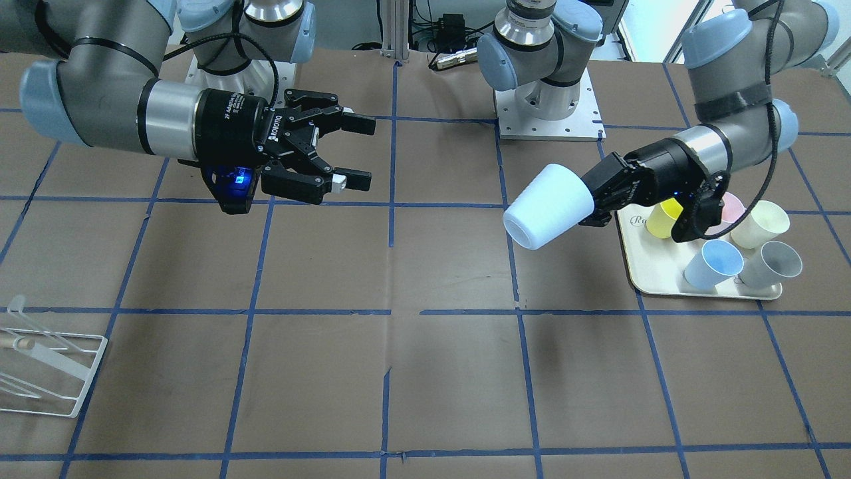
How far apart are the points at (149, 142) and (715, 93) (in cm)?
64.3
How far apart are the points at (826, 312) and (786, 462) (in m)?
0.32
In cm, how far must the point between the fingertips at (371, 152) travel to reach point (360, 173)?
4.9
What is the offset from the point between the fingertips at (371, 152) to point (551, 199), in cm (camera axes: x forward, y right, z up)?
1.7, 20.1, -4.9
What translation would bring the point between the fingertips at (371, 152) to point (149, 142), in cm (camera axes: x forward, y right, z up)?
-6.1, -20.5, -0.2
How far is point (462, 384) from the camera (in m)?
0.79
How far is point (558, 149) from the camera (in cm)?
106.5
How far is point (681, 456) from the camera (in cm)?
75.0
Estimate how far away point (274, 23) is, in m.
0.88
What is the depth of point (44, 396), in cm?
74.1
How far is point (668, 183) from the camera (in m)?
0.56
